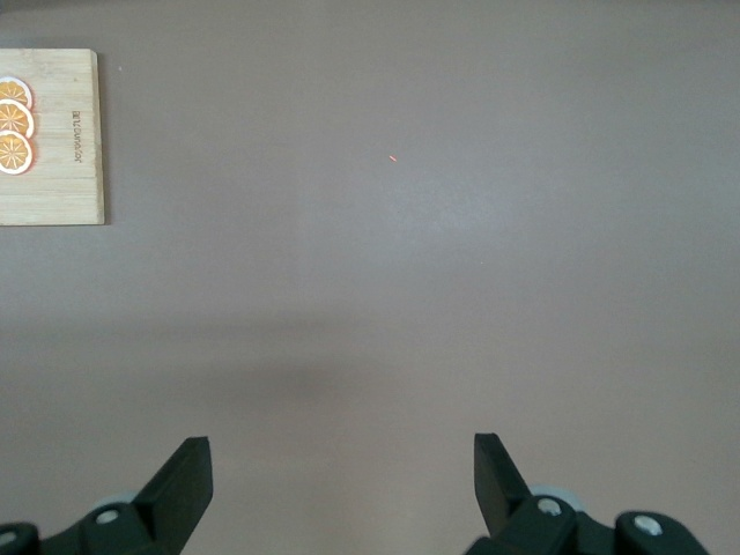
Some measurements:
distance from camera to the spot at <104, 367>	646 millimetres
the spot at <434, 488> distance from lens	662 millimetres
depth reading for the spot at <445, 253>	640 millimetres
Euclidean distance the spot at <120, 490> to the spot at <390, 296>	493 millimetres
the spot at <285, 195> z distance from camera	632 millimetres
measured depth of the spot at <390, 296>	643 millimetres
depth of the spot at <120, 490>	658 millimetres
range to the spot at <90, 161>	611 millimetres
